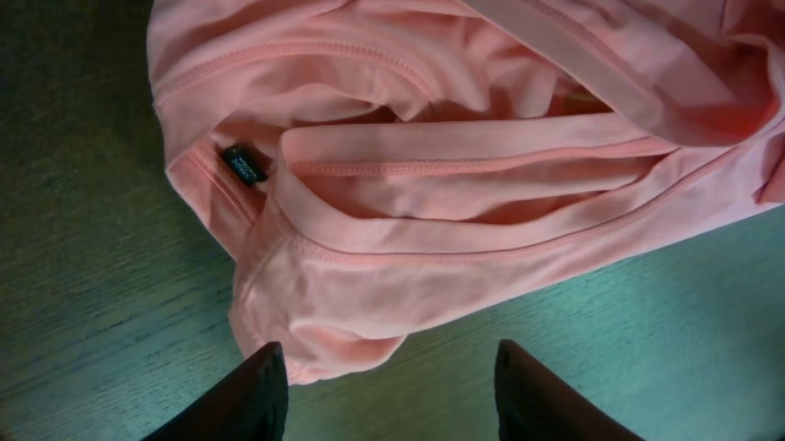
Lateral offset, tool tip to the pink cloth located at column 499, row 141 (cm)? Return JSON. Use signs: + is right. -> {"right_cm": 4.4}
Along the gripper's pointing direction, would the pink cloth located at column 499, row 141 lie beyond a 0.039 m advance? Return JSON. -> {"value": true}
